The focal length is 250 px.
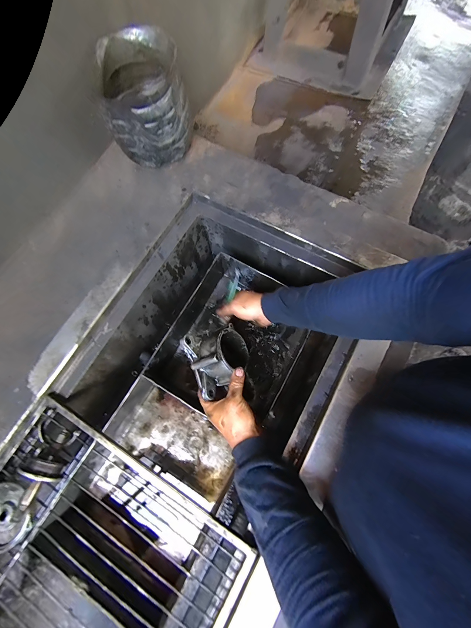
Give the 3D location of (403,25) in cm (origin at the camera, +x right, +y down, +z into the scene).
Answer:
(57.3, -98.5, 85.9)

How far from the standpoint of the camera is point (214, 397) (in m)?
0.468

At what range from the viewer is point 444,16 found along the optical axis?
0.839 metres

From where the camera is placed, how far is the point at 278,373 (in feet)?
2.012

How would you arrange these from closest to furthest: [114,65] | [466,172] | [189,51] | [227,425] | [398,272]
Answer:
[398,272]
[227,425]
[114,65]
[189,51]
[466,172]

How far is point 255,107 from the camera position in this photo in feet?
2.606

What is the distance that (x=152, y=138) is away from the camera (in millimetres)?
487

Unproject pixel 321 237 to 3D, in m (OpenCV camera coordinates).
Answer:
(0.172, -0.153, 0.500)

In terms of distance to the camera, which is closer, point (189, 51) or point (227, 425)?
point (227, 425)

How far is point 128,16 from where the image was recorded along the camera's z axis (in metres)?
0.486

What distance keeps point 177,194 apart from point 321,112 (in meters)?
0.564

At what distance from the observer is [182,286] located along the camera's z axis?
2.167ft

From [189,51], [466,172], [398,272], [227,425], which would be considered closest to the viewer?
[398,272]

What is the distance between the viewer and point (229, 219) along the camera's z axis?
55.4cm

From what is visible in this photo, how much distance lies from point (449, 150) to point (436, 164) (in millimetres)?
76

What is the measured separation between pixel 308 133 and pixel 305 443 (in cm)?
82.4

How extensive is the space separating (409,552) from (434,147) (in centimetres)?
94.0

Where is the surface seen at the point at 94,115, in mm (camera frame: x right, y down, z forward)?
(-302, -427, 540)

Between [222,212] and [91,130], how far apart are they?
1.109ft

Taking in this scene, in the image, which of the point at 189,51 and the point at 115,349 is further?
the point at 189,51

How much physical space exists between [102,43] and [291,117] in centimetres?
54.8

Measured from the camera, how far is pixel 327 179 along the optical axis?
0.693 metres

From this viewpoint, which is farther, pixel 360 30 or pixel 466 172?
pixel 466 172
